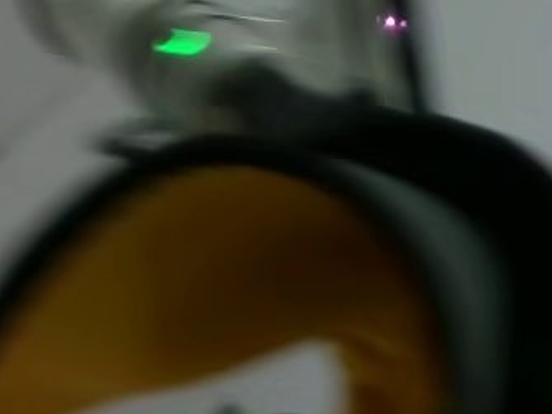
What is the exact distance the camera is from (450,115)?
0.844 metres

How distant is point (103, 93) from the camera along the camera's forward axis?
72.1 cm

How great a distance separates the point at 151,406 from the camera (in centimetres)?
77.5

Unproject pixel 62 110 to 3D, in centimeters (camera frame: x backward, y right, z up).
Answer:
(-71.2, -14.7, 6.7)

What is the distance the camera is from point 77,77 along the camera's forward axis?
712 millimetres

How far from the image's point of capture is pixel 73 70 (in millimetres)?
708

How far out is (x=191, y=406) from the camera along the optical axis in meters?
0.784

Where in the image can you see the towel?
(234, 252)

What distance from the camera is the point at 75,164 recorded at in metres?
0.721

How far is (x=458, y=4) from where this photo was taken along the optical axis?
0.830m
